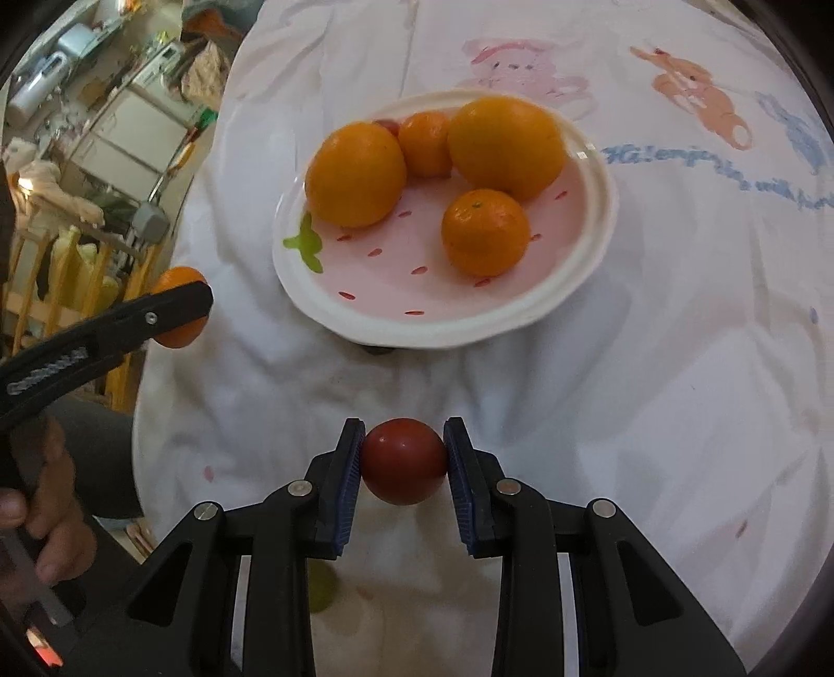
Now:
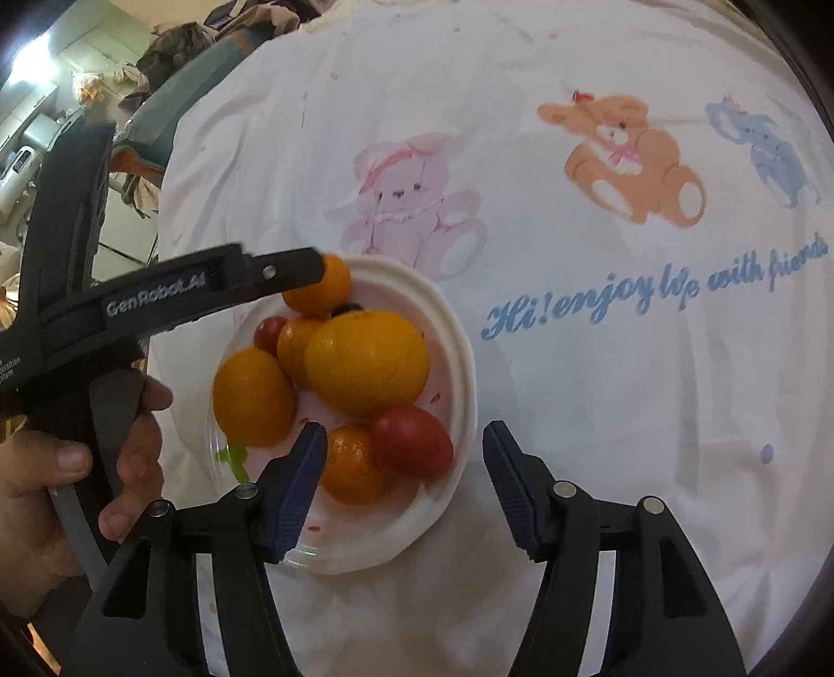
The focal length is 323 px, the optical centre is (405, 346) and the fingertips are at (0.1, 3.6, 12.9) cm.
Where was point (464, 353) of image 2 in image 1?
[595, 158]
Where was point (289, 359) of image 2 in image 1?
[413, 139]
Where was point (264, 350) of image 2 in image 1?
[386, 129]
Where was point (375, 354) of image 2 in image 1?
[527, 126]
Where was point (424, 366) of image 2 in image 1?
[559, 160]
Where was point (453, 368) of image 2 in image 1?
[583, 170]
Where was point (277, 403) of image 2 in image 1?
[392, 177]
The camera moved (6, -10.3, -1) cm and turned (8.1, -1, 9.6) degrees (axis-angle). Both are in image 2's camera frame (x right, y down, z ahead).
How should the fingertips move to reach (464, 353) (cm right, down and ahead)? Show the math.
In image 1: (595, 158)
Lens distortion: too large to triangulate
Depth ≈ 15.1 cm
Right of the camera = (x − centre x) × depth ÷ focal length = (464 − 405) × 15.1 ÷ 323 = 2.8 cm
Down from the camera = (y − centre y) × depth ÷ focal length = (353 − 346) × 15.1 ÷ 323 = 0.3 cm
From the fingertips = (right, down, depth) − fingertips = (2.8, 0.3, 15.1) − (0.1, 3.6, 12.9) = (2.7, -3.3, 2.2) cm
Would closing now pinch that exact spot? no
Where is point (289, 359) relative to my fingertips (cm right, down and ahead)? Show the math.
In image 1: (413, 139)
Lens distortion: too large to triangulate
Depth ≈ 18.4 cm
Right of the camera ≈ -6.9 cm
Down from the camera ≈ 0.7 cm
From the fingertips = (right, down, depth) − fingertips = (-6.9, 0.7, 18.4) − (0.1, 3.6, 12.9) = (-7.0, -2.9, 5.5) cm
Would closing now pinch that exact spot? no
